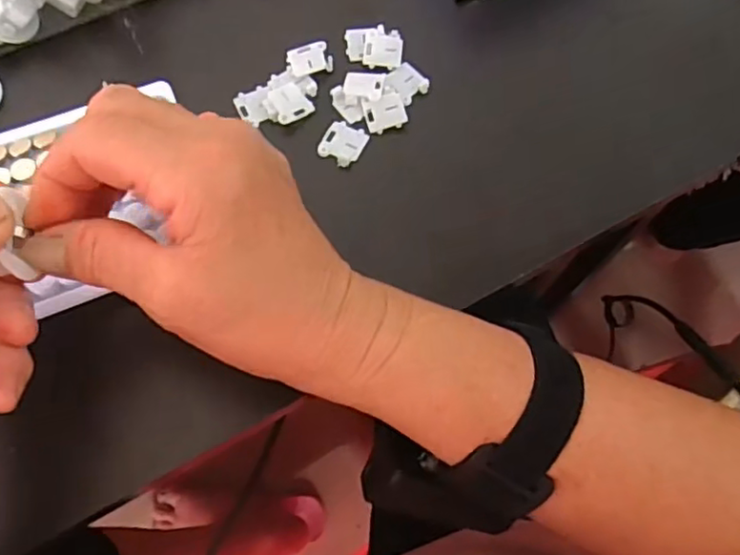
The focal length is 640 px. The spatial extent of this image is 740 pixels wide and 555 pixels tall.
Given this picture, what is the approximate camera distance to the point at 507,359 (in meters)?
0.243

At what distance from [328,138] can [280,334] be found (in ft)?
0.455

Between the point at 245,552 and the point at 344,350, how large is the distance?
723 mm

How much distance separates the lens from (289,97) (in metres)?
0.320

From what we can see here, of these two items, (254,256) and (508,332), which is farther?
(508,332)

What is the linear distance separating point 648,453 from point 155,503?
2.799 ft

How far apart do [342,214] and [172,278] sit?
12.3 centimetres

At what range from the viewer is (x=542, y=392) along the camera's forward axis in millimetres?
245

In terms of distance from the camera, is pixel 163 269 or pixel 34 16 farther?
pixel 34 16

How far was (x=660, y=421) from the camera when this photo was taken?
0.827 feet

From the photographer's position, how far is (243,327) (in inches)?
8.11

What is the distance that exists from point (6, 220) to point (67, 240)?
0.021m

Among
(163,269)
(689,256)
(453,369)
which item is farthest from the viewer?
(689,256)

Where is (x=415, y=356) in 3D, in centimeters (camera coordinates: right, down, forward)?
(1.6, 2.8, 22.7)

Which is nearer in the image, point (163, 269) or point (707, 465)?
point (163, 269)

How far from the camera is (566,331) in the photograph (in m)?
1.022

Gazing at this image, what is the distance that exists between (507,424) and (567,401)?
0.027 meters

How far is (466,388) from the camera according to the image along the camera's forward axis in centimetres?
22.9

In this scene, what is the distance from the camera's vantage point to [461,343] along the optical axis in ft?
0.779

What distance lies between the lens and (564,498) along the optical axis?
248 millimetres

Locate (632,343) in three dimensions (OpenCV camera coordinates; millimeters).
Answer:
(429, 108, 1039)

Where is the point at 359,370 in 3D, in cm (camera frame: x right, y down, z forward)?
(-0.4, 3.2, 22.2)

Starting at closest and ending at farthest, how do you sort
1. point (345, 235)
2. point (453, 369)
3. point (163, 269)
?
point (163, 269) → point (453, 369) → point (345, 235)
